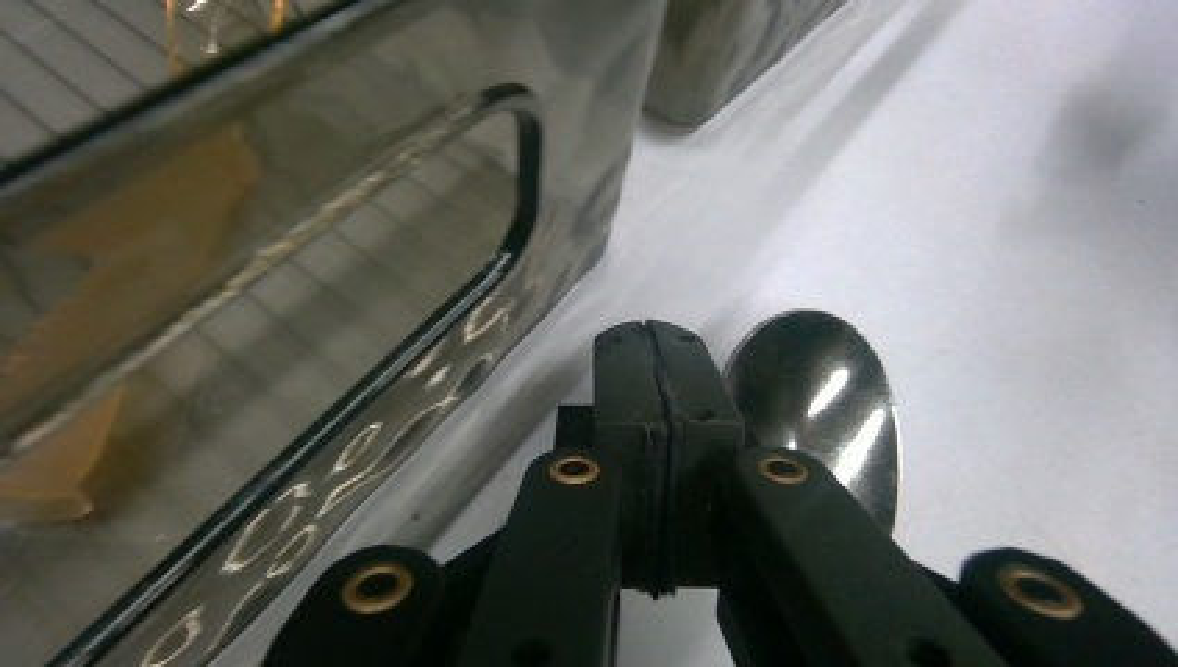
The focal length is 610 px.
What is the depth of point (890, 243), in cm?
14.2
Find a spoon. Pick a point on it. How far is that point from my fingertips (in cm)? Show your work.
Where the fingertips would meet: pixel (640, 373), depth: about 11.4 cm
Spoon: pixel (804, 373), depth: about 9.5 cm
Forward = object depth - fingertip depth = 9.5 - 11.4 = -1.9 cm
Right of the fingertips: about 2.4 cm
Down from the fingertips: about -0.1 cm
Straight-line distance = sqrt(forward^2 + right^2 + down^2) = sqrt((-1.9)^2 + 2.4^2 + (-0.1)^2) = 3.1 cm
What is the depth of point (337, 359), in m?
0.111
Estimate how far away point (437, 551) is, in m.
0.096
